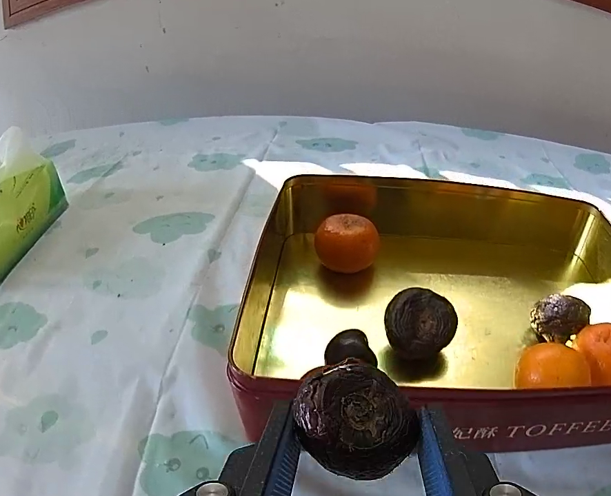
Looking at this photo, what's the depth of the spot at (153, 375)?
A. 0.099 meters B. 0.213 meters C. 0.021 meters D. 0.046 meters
B
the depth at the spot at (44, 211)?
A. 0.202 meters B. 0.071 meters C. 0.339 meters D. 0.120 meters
C
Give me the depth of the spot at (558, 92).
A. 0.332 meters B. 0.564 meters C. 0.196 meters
B
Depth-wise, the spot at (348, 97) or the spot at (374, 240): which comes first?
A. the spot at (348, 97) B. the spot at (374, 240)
B
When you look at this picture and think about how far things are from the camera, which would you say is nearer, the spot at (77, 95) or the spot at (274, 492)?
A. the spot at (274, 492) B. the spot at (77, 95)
A
